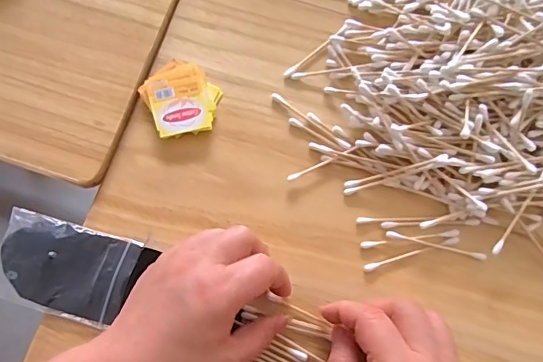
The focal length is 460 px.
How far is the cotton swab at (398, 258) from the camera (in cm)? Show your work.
Edges: (364, 264), (449, 247)
Real size ≈ 6.2 cm
Apparent size = √((449 - 364)² + (264 - 247)²) = 87 px
Depth = focal length × real size / apparent size = 460 × 6.2 / 87 = 32.8 cm
